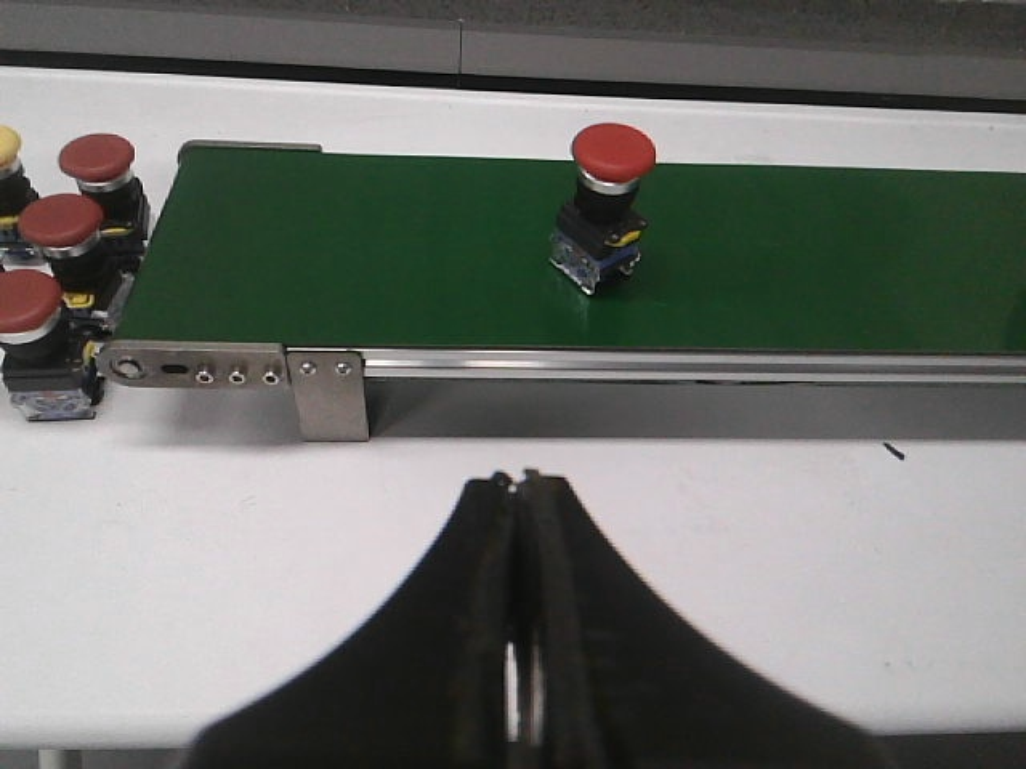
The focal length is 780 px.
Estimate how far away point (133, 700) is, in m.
0.315
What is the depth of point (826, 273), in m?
0.413
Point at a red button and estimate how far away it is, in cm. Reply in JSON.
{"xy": [614, 152], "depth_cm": 34.7}
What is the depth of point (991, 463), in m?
0.424
